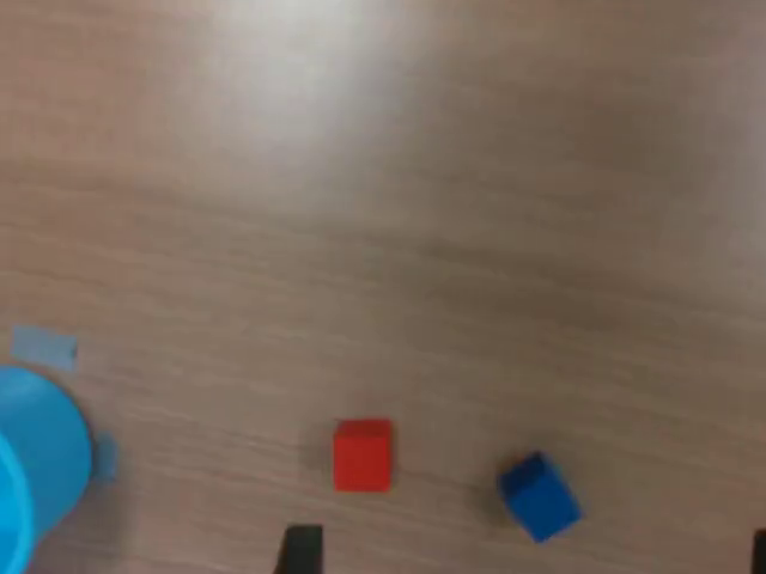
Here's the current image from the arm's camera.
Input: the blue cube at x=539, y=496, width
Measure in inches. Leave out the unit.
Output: 1.0
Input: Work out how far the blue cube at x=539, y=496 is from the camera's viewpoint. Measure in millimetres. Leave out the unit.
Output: 325
